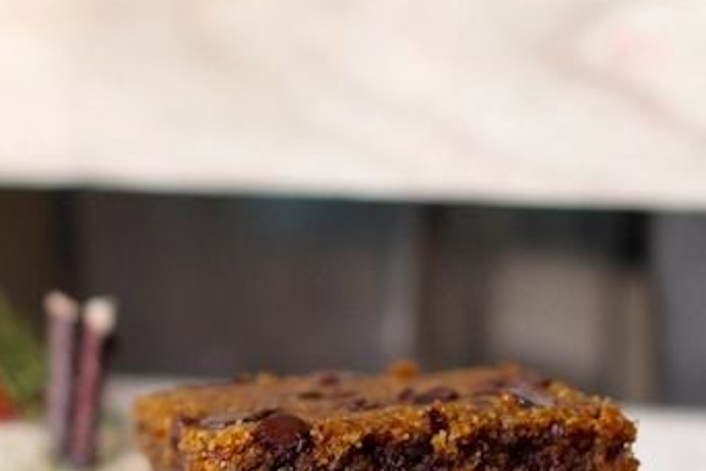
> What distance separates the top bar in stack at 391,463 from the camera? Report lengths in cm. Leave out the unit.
46.7
